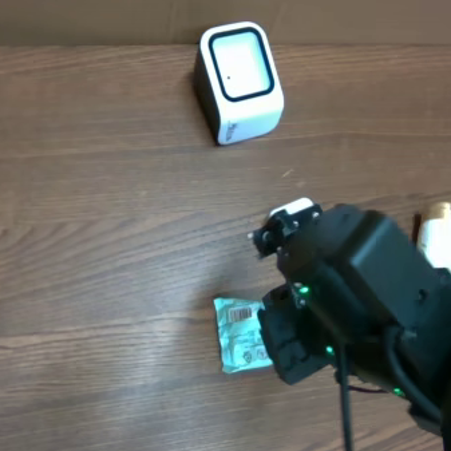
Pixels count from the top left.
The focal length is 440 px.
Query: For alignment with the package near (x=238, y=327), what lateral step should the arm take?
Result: About 3.5 cm to the right, I think.
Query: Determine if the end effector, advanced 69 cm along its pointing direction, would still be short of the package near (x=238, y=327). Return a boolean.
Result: False
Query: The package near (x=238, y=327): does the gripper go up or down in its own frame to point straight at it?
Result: Move down.
